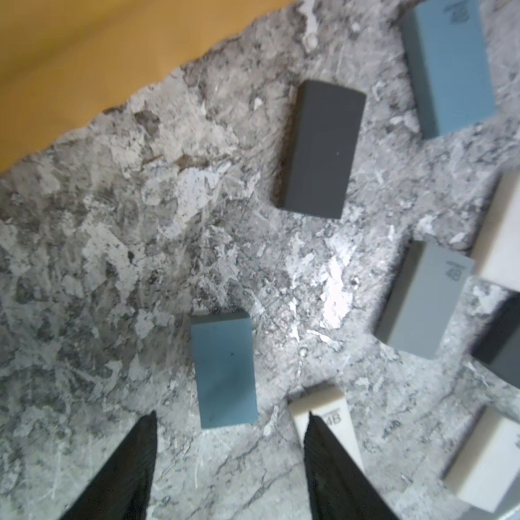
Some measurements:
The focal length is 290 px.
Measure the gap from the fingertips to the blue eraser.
2.5 cm
